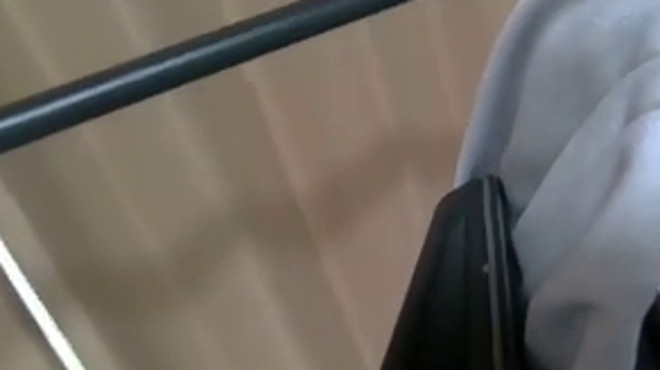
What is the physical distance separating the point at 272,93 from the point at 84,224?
21.1cm

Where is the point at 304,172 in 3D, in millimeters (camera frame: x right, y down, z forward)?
(-23, -13, 777)

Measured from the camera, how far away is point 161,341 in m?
0.791

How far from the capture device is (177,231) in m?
0.754

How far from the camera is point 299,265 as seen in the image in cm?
80.2

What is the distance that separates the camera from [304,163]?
773mm

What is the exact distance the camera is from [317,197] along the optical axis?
2.588 ft

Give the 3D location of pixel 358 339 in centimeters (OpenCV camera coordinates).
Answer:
(3.5, 18.1, 86.6)

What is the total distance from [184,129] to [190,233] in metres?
0.107

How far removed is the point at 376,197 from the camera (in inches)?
31.44

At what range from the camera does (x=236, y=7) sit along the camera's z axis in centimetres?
71.8

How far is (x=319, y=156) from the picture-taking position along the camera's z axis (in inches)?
30.45

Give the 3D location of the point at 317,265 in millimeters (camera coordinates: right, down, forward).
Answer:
(-11, 87, 817)

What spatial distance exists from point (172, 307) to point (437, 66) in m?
0.371

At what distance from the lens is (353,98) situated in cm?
75.6
